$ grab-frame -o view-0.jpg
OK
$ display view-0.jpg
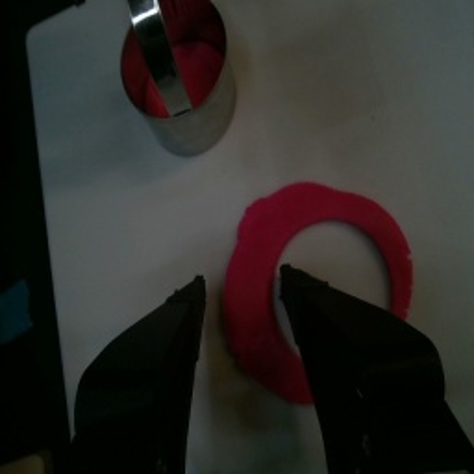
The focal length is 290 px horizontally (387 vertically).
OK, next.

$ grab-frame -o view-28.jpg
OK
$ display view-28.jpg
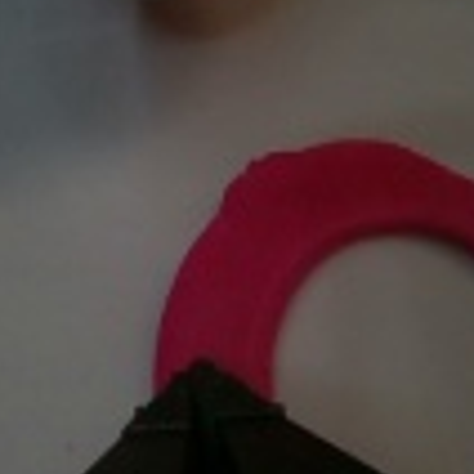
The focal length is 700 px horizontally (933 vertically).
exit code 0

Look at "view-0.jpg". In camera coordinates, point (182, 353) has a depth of 10 cm.
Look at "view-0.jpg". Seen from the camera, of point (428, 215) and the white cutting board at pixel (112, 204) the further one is the white cutting board at pixel (112, 204).
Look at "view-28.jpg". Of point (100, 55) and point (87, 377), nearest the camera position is point (87, 377).
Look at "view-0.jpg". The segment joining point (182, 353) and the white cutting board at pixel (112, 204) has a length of 12 cm.
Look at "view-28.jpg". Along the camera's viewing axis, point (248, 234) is 16 cm out.
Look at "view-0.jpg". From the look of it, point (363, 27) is 18 cm from the camera.
